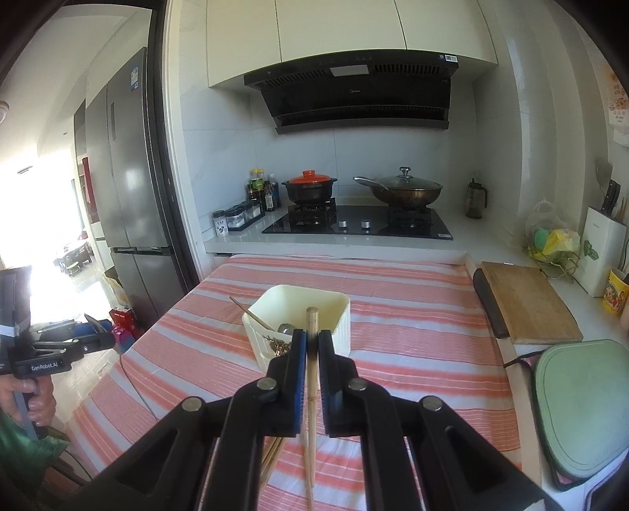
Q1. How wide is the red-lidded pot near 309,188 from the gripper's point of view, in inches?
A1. About 7.8 inches

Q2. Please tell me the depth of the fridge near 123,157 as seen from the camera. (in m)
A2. About 0.838 meters

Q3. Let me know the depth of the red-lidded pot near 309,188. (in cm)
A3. About 98.1 centimeters

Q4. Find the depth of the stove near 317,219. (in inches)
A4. About 40.5 inches

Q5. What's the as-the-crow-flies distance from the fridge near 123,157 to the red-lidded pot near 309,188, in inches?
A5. About 38.4 inches

